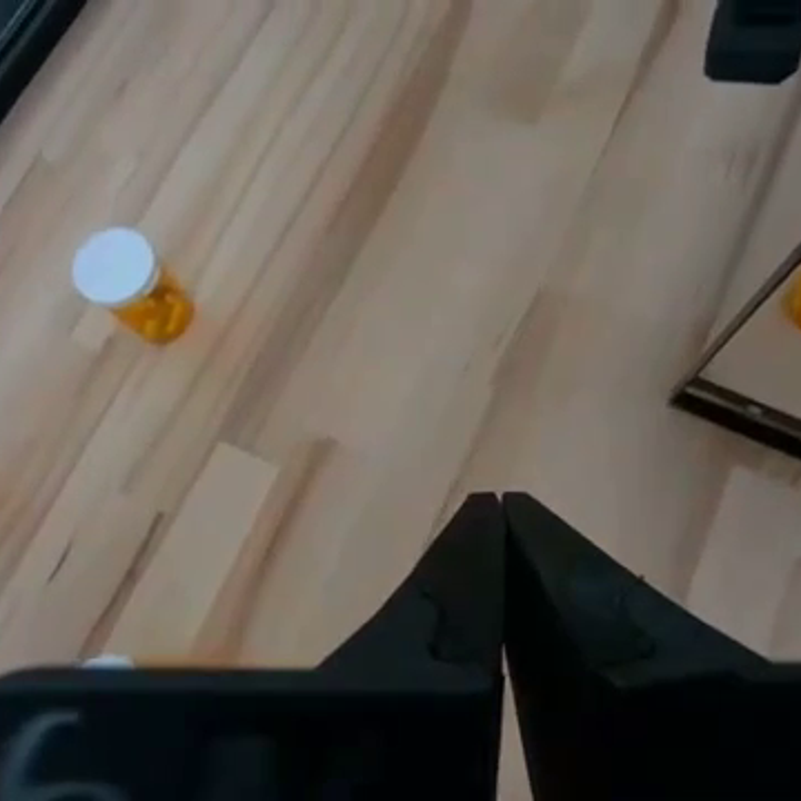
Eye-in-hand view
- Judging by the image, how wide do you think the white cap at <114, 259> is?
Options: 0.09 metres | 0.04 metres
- 0.04 metres
